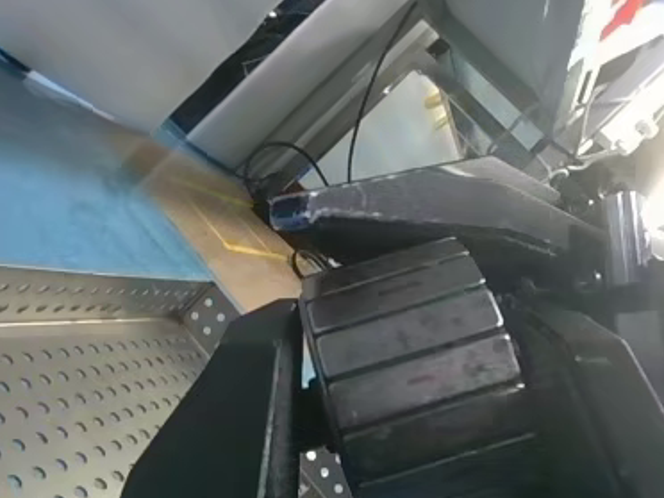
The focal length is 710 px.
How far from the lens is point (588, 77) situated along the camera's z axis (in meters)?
0.870

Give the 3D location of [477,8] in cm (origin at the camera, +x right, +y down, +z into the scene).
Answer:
(18.1, -30.2, 88.2)

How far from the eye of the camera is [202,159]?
1.072 meters

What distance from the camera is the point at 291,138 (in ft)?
3.733

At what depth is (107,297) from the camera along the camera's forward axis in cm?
39.8

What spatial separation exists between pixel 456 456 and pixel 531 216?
0.052m

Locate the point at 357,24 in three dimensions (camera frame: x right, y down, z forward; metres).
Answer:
(0.038, -0.337, 1.053)

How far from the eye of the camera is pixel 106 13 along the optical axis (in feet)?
2.399

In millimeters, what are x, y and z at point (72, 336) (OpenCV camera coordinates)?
(-141, 48, 378)

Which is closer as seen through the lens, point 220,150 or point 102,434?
point 102,434

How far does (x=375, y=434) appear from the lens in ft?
0.287

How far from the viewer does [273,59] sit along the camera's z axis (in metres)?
0.994

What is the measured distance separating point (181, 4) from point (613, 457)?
809 mm

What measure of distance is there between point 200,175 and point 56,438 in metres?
0.699

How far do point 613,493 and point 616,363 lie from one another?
0.056 ft

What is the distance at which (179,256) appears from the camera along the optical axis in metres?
0.629

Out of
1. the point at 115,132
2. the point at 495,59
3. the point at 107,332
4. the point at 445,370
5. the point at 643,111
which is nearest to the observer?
the point at 445,370

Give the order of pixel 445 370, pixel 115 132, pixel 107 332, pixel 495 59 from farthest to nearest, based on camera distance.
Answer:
pixel 495 59, pixel 115 132, pixel 107 332, pixel 445 370

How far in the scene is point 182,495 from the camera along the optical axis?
6.3 cm

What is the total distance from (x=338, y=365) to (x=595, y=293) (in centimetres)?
7.0

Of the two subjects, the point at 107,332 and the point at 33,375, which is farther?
the point at 107,332

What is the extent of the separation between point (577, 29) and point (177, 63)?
47.3cm

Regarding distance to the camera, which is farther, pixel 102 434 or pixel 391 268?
pixel 102 434
